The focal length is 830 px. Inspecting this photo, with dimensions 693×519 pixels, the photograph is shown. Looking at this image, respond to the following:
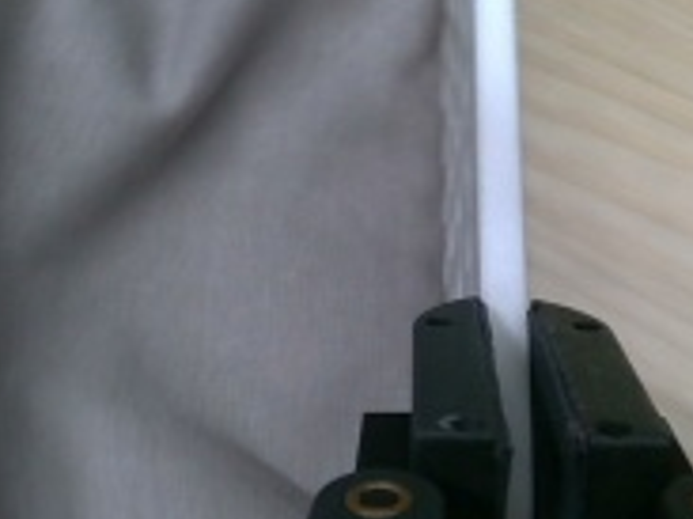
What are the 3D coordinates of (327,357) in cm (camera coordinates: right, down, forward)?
(-0.4, 2.2, 18.3)

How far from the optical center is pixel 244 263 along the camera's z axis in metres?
0.192

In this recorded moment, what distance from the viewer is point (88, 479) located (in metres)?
0.177

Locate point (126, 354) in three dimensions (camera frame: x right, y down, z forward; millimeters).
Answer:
(-48, 21, 188)

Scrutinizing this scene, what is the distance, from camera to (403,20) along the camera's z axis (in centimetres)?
21.1

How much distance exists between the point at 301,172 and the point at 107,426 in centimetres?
7.2

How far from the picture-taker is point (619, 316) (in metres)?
0.177

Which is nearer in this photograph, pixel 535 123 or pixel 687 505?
pixel 687 505

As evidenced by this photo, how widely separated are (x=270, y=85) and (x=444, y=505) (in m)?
0.152

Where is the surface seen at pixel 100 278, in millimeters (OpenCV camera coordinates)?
(-56, 5, 195)

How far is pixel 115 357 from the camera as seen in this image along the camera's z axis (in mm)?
188

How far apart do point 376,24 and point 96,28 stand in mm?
71

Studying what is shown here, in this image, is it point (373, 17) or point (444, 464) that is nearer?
point (444, 464)

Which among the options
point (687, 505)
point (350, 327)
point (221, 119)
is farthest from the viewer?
point (221, 119)

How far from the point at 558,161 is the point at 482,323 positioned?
0.105 metres

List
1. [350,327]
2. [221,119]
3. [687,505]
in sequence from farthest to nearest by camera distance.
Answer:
[221,119] → [350,327] → [687,505]

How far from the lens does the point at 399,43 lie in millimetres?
209

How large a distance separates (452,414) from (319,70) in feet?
0.479

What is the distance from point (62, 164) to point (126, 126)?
1.8 cm

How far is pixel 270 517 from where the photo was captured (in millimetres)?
171

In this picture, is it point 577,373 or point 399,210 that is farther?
point 399,210

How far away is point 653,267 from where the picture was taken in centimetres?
18.1

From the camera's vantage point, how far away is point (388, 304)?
186mm
